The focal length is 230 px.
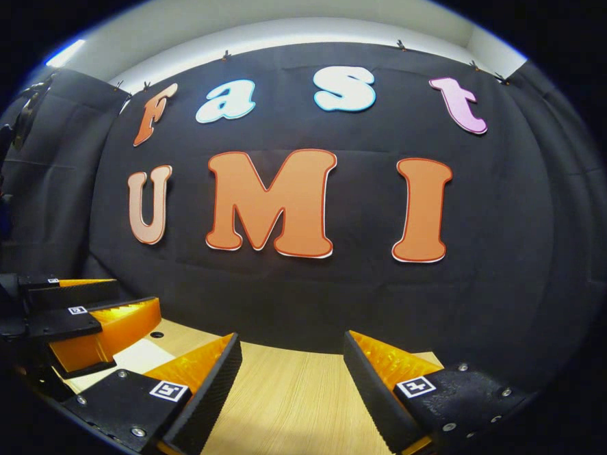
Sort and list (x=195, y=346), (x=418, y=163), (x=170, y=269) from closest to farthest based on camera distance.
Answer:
(x=418, y=163) < (x=195, y=346) < (x=170, y=269)

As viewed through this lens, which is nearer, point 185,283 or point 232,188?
point 232,188

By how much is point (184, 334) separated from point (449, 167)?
3.443 feet

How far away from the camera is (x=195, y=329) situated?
66.3cm

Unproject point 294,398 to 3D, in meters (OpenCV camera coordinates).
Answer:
(-0.012, 0.469, 0.380)

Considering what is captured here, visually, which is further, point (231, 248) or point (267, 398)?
point (231, 248)

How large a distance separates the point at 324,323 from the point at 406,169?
0.530 metres

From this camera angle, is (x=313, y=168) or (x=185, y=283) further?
(x=185, y=283)

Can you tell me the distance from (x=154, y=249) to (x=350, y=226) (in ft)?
2.156

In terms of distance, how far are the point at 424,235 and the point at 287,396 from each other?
0.581 meters

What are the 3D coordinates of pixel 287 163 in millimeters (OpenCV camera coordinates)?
(-39, -190, 552)

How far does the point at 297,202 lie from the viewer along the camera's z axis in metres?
0.552

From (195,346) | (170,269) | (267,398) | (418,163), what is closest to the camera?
(267,398)

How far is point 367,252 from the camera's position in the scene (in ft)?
1.767

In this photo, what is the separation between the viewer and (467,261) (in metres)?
0.494

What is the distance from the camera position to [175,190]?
623 millimetres

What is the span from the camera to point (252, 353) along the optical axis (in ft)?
1.910

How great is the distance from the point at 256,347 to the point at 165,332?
0.351 metres

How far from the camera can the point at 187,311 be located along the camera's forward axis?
2.131 ft

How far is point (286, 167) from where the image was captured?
1.813 feet

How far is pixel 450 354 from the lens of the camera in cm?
50.9

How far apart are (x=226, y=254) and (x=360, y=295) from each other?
39.5 centimetres

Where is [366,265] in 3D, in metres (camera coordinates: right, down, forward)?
(0.162, 0.109, 0.542)
